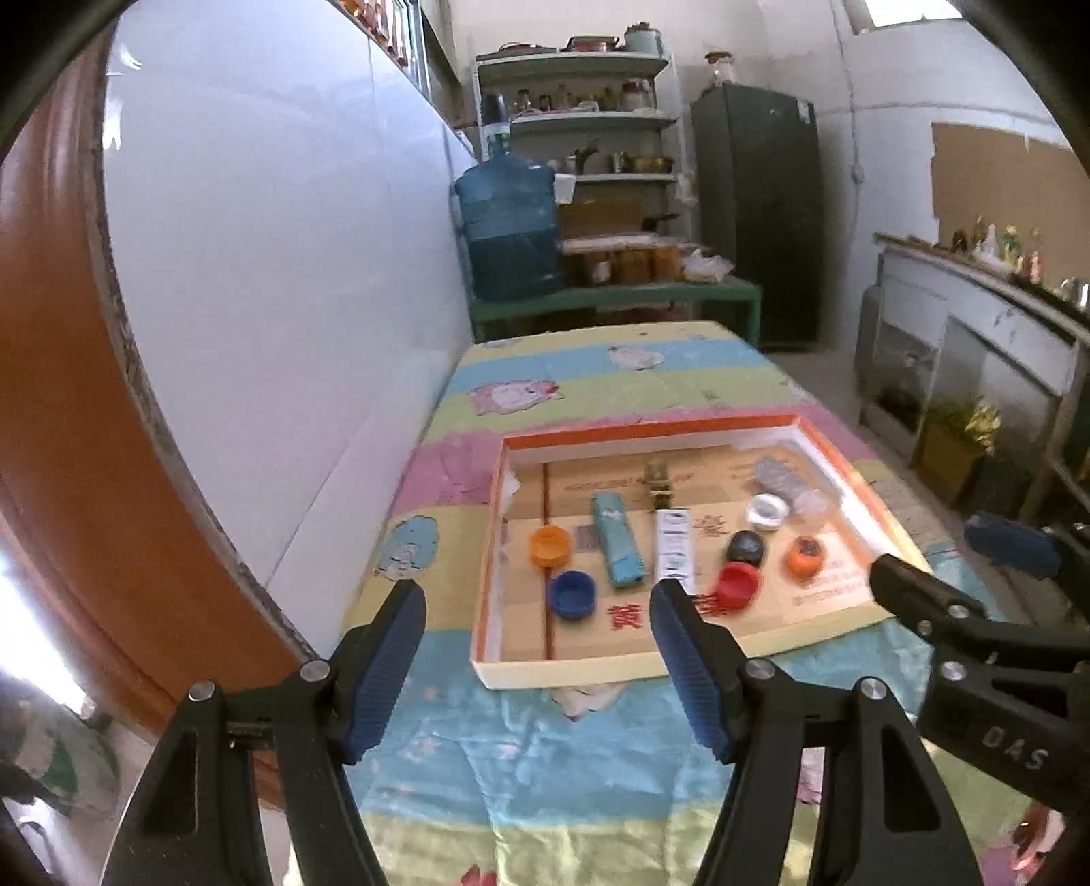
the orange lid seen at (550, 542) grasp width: 2.8 cm
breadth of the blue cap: 3.0 cm
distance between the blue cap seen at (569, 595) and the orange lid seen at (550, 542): 4.3 cm
